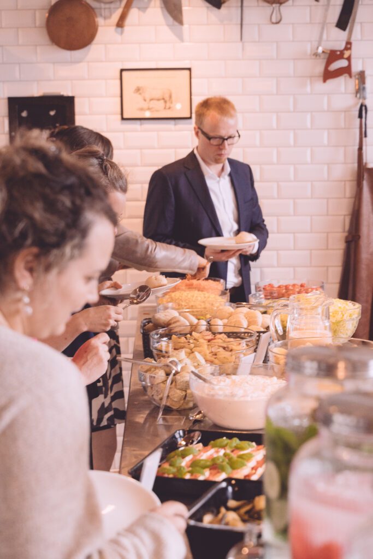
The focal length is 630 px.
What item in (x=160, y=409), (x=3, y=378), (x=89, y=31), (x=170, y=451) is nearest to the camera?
(x=3, y=378)

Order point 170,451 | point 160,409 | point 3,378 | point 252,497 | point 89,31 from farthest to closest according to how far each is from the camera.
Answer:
point 89,31 > point 160,409 > point 170,451 > point 252,497 > point 3,378

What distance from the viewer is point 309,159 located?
16.2ft

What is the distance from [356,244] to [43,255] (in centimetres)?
412

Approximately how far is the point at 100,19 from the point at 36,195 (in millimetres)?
4141

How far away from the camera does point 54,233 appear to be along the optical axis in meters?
1.02

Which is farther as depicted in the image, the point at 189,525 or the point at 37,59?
the point at 37,59

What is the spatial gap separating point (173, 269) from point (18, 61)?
105 inches

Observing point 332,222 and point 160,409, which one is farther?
point 332,222

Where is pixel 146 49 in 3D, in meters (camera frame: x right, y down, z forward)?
(-0.31, -1.74, 4.77)

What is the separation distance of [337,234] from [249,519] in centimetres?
416

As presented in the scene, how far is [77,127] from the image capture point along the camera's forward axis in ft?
9.67

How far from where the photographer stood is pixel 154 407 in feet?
6.31

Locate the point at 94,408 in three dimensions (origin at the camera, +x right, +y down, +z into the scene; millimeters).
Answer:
(-454, 632, 3092)

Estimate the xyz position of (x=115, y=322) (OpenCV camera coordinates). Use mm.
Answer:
(-271, 163, 2398)

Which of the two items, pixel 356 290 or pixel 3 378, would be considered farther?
pixel 356 290

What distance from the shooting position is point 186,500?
1.27 metres

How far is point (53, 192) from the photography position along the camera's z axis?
1020mm

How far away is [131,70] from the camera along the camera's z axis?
15.6ft

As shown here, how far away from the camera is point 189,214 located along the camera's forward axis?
4.53 metres

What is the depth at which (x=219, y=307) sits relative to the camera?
8.97ft

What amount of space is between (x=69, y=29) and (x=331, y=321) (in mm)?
3375

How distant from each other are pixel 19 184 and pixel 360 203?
4.13m
